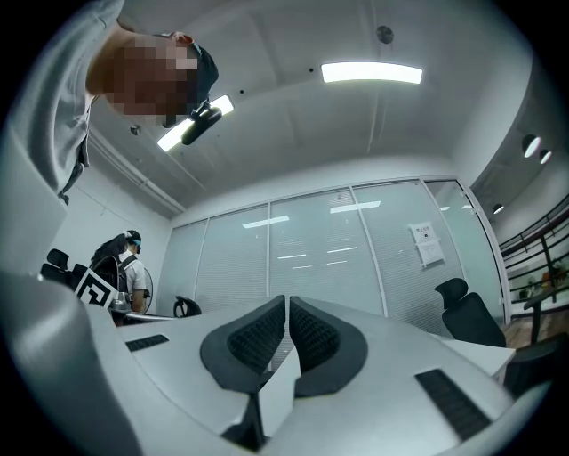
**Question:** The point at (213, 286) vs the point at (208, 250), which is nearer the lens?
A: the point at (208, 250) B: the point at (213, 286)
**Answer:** B

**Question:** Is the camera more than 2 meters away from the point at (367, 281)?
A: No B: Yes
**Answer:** A

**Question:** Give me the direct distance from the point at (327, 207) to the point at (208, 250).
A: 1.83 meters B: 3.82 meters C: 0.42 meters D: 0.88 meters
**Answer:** A

